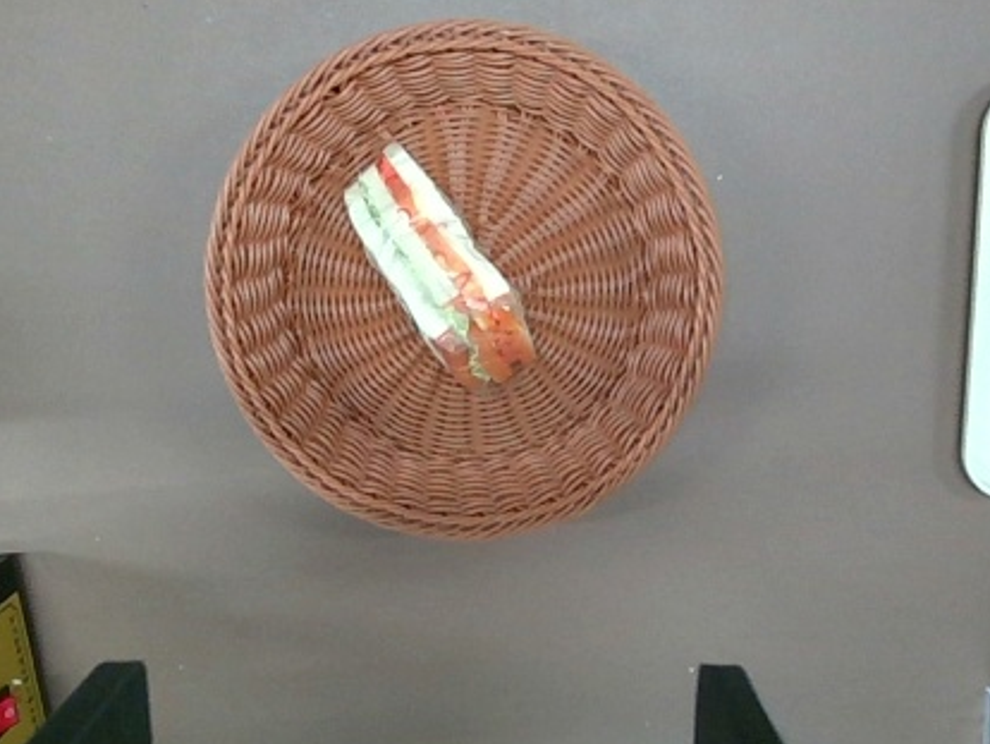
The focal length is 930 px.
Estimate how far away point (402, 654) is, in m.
0.63
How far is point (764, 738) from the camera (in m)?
0.12
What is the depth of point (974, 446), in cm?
59.6
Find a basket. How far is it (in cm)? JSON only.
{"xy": [570, 175], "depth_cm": 55.6}
